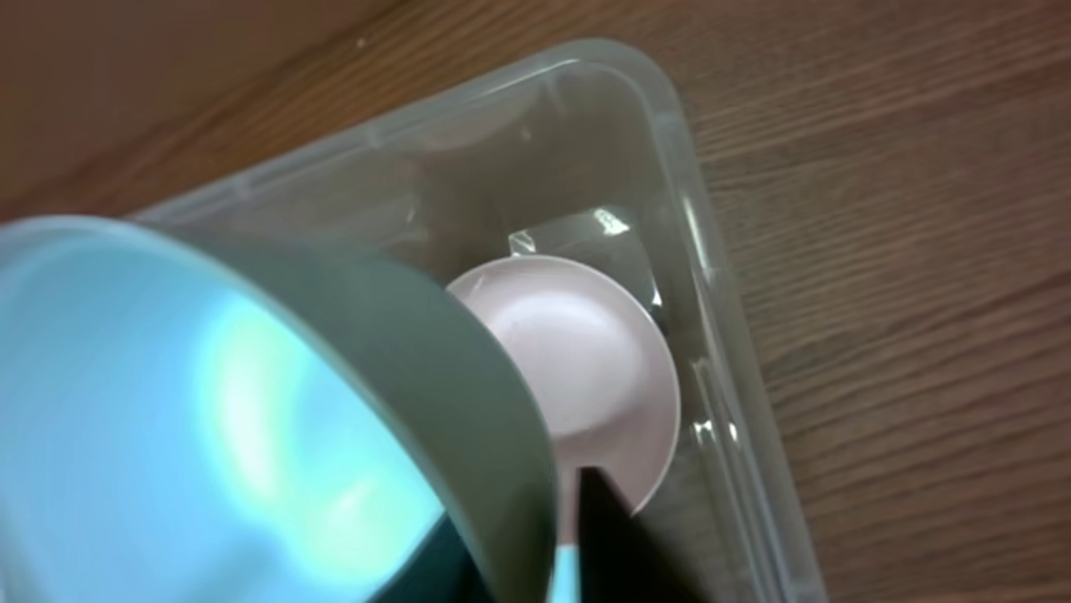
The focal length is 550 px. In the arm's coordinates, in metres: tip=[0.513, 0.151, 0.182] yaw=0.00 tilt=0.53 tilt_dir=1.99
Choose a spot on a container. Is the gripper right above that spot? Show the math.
Container: pixel (538, 161)
Spot straight below the gripper: (612, 392)
Offset right in the image ≈ -0.023 m
Offset up in the image ≈ 0.093 m
Image right, in the arm's axes = (cos(yaw), sin(yaw)) = (cos(0.00), sin(0.00)) = (1.000, 0.000)
Image up, in the arm's axes = (-sin(yaw), cos(yaw)) = (0.000, 1.000)
Move = offset right × image right + offset up × image up = -0.023 × (1.000, 0.000) + 0.093 × (0.000, 1.000) = (-0.023, 0.093) m
Goal = tip + move = (0.513, 0.151) + (-0.023, 0.093) = (0.490, 0.244) m
Distance to move = √((-0.023)² + 0.093²) = 0.096 m
Lined up (within 0.02 m)? 0.096 ≥ 0.02, so no
